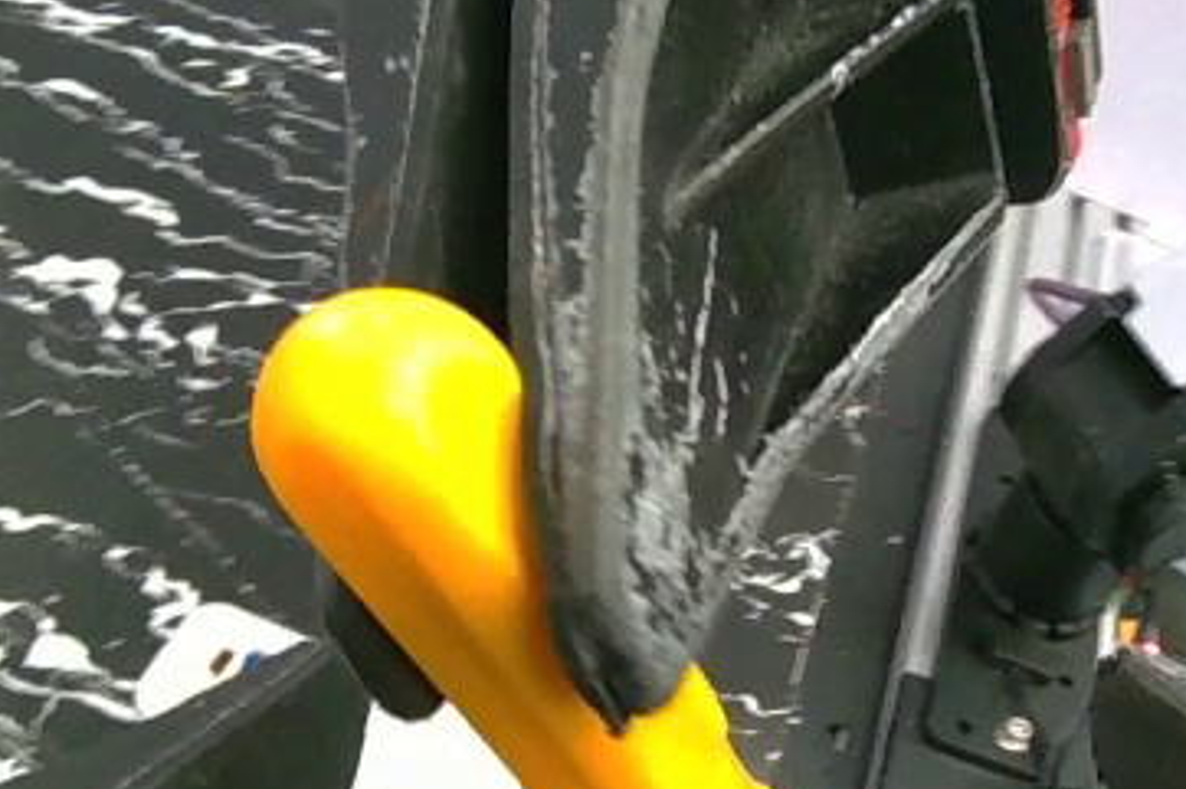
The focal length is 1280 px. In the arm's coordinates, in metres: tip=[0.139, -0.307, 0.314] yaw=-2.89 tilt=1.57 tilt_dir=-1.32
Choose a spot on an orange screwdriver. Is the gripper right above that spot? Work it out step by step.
Orange screwdriver: pixel (542, 626)
Spot straight below the gripper: (718, 675)
Error right in the picture ~ -0.024 m
Error up in the picture ~ -0.030 m, after correcting for the viewing angle (in raw pixels, the point is above the landing spot)
Picture right, in the arm's axes = (cos(yaw), sin(yaw)) = (cos(-2.89), sin(-2.89)) = (-0.969, -0.249)
Picture up, in the arm's axes = (-sin(yaw), cos(yaw)) = (0.249, -0.969)
Move = error right * picture right + error up * picture up = -0.024 * (-0.969, -0.249) + (-0.030) * (0.249, -0.969) = (0.016, 0.035) m
Target = tip + move = (0.139, -0.307) + (0.016, 0.035) = (0.155, -0.272) m
Length of the move = sqrt(0.016**2 + 0.035**2) = 0.038 m
Lined up (within 0.02 m)? 0.038 >= 0.02, so no
